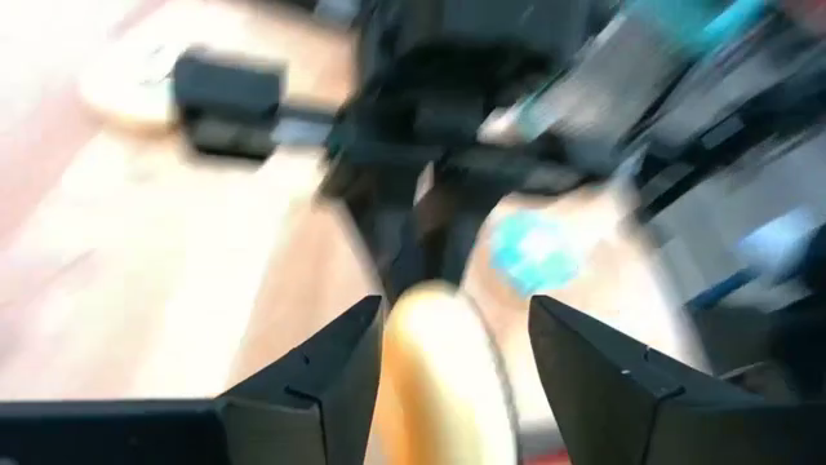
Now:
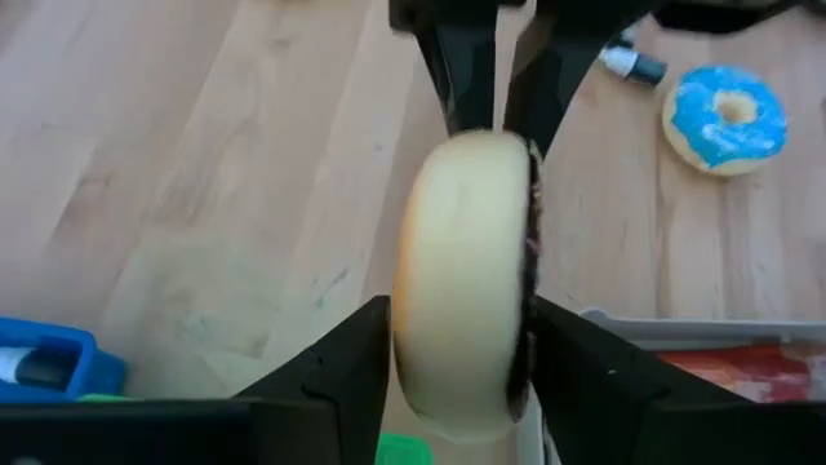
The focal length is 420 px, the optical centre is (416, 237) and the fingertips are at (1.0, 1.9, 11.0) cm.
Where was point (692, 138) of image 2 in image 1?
[508, 275]
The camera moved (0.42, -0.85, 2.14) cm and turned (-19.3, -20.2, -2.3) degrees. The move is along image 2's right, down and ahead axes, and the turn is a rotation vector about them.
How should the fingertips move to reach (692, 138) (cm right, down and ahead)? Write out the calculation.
Same point in image 1: (508, 275)
Lens distortion: small
With the camera's turn undone = (508, 275) rotated by (19.3, 20.2, 2.3) degrees = (692, 132)
Parallax in y = 132 − 138 = -6 px, too small to triangulate
Depth by eye ≈ 28.9 cm
Right of the camera ≈ 19.2 cm
Down from the camera ≈ -6.9 cm
Offset = (right, down, depth) − fingertips = (19.2, -6.9, 28.9) − (1.0, 1.9, 11.0) = (18.2, -8.8, 17.9) cm
Between the fingers? no
